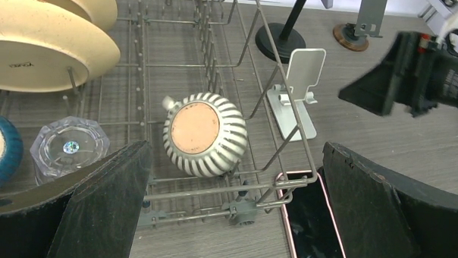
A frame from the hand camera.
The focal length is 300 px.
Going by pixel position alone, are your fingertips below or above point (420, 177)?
Above
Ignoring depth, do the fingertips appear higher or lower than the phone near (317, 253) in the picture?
Higher
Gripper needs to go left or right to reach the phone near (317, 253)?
Right
